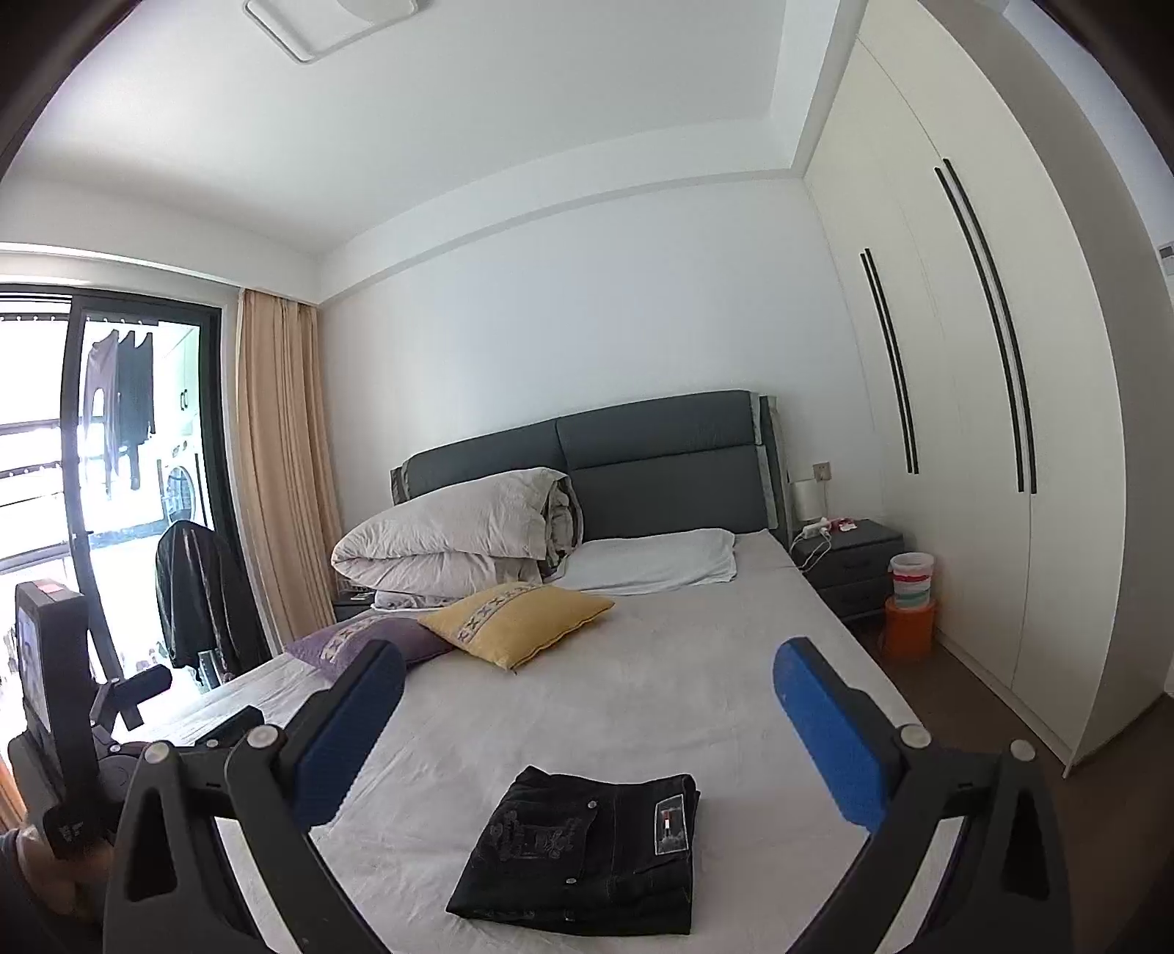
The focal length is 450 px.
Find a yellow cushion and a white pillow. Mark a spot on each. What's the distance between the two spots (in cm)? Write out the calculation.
Yellow cushion: at (507, 624), depth ≈ 116.6 cm
White pillow: at (642, 564), depth ≈ 172.4 cm
Gap in the image plane ≈ 43.3 cm
Depth gap = 172.4 − 116.6 = 55.8 cm
Total distance = √(gap in the image plane² + depth gap²) = √(43.3² + 55.8²) = 70.6 cm
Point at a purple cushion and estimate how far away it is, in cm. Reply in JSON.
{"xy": [332, 647], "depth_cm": 106.6}
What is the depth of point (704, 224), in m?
2.14
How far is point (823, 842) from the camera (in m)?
0.35
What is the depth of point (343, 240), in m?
2.40
